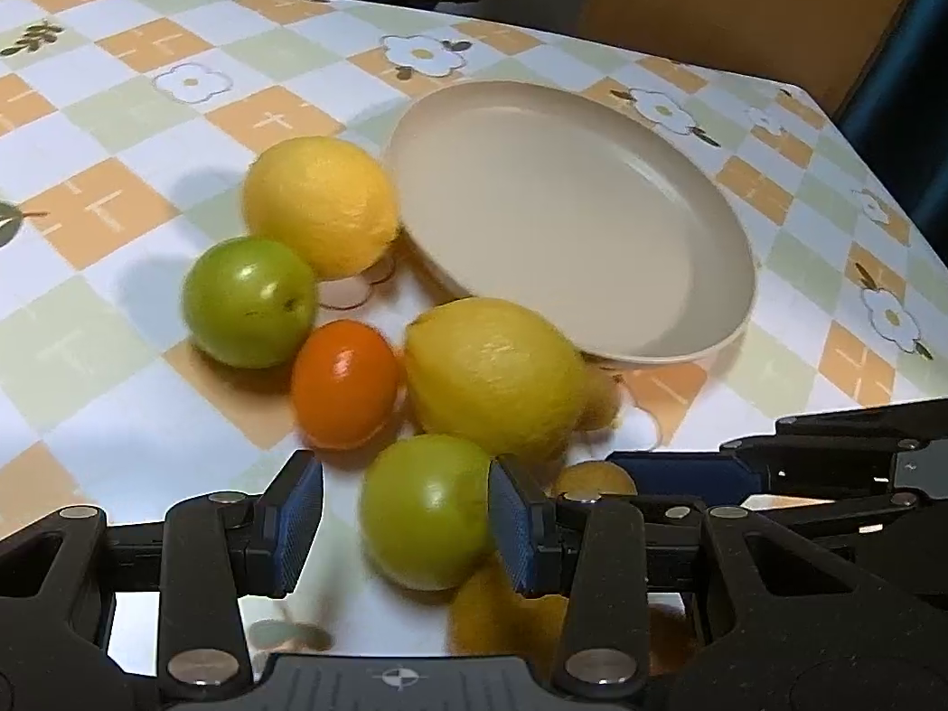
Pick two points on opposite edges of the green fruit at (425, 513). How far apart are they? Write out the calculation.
Actual size ≈ 4.6 cm
Edge pixels: (425, 434), (425, 592)
Size in the image = 592 − 434 = 158 px
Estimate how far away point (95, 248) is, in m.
0.262
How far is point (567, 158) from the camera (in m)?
0.364
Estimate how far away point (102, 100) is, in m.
0.325
